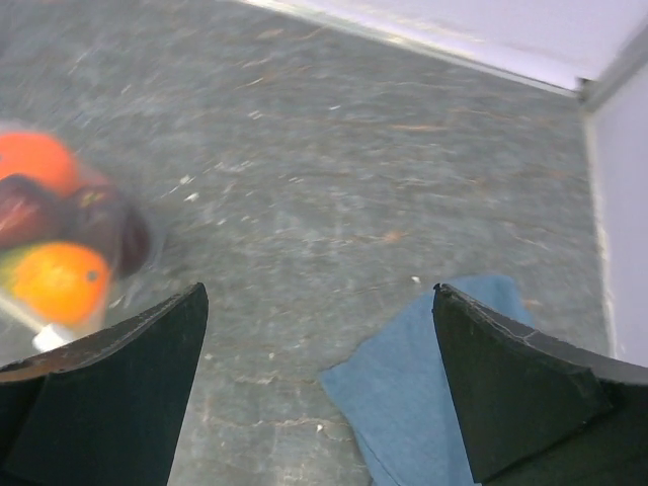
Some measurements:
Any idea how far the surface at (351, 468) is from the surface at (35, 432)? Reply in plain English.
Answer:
The actual distance between the surface at (351, 468) and the surface at (35, 432) is close to 13.6 inches.
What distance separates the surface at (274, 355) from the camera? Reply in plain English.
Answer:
The surface at (274, 355) has a depth from the camera of 15.1 inches.
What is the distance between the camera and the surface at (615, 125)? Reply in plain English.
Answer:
Along the camera's viewing axis, the surface at (615, 125) is 22.8 inches out.
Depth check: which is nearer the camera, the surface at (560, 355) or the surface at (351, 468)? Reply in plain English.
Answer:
Looking at the surface at (560, 355) and the surface at (351, 468), the camera sits closer to the surface at (560, 355).
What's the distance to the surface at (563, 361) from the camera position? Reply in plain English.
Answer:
From where the picture was taken, the surface at (563, 361) is about 3.1 inches away.
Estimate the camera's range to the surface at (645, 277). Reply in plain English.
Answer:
The camera is separated from the surface at (645, 277) by 18.1 inches.
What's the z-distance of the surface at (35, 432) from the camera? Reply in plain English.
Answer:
Seen from the camera, the surface at (35, 432) lies at a depth of 2.4 inches.
